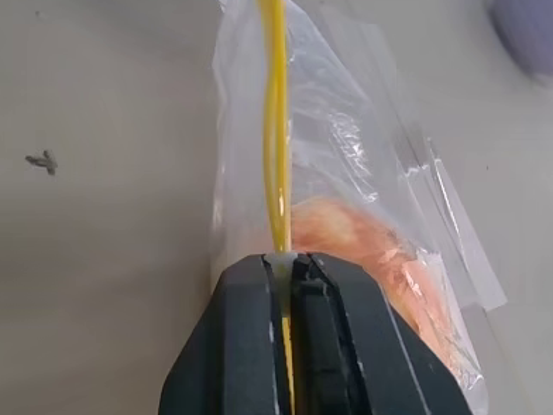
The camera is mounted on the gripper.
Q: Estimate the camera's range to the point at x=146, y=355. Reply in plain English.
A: 147 mm.
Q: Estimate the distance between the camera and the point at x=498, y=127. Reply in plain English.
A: Depth: 423 mm.
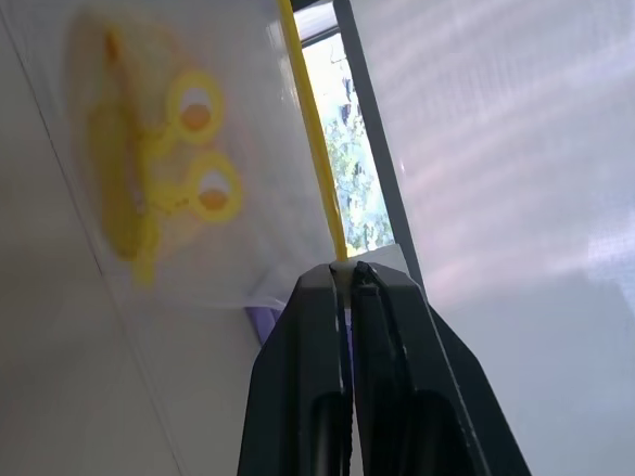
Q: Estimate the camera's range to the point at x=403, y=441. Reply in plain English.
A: 65 mm.
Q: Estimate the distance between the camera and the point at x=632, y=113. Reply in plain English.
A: Depth: 683 mm.
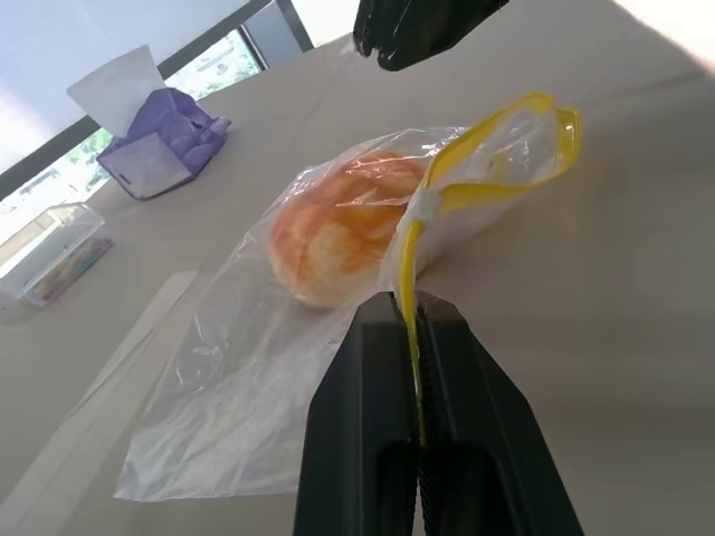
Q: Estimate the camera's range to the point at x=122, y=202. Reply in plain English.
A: 531 mm.
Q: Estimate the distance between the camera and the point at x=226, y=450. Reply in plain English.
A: Depth: 168 mm.
